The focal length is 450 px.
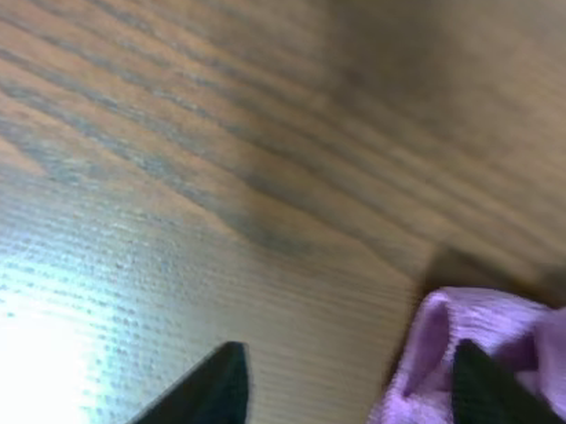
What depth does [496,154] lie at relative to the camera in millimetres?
209

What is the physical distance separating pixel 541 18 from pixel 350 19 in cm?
10.4

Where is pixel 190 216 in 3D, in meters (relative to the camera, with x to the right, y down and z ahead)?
(-0.036, 0.002, 0.184)

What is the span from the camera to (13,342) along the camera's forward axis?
0.176 meters

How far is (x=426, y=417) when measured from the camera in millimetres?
197

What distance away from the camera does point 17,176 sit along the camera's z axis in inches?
6.77

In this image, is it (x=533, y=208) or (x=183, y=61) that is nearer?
(x=183, y=61)

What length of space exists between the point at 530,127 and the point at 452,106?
0.047 meters

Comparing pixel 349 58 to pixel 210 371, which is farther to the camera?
pixel 349 58

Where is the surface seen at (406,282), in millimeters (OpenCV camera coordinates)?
(58, 33, 205)

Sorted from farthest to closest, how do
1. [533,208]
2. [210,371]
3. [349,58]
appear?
[533,208]
[349,58]
[210,371]

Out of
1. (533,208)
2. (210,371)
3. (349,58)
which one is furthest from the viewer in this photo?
(533,208)

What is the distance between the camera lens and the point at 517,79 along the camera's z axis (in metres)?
0.209

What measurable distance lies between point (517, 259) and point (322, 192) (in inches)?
4.33

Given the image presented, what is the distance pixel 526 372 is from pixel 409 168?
101 millimetres

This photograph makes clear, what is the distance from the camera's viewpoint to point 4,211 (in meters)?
0.172

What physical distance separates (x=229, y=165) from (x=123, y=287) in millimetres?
62

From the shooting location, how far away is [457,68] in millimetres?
202

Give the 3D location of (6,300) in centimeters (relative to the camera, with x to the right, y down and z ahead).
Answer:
(-9.8, 3.2, 17.4)

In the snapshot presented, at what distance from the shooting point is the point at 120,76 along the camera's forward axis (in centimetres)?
17.6

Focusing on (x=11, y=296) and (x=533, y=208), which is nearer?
(x=11, y=296)

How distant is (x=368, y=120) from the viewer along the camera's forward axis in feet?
0.641

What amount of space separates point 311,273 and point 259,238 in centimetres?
2.8
